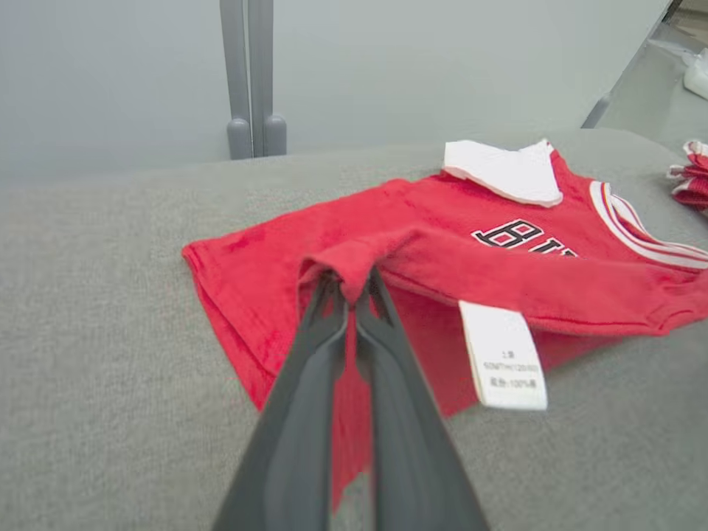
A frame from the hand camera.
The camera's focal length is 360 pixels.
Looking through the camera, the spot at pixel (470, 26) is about 66.7cm away.
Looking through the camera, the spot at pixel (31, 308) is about 21.4cm away.
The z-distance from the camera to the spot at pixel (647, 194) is 43.0cm.
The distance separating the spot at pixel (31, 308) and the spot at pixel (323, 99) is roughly 57.5cm.
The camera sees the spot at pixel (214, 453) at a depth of 18.4cm.
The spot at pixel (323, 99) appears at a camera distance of 65.8cm.
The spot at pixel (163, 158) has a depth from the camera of 61.2cm.
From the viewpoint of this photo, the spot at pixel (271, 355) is 21.5cm away.
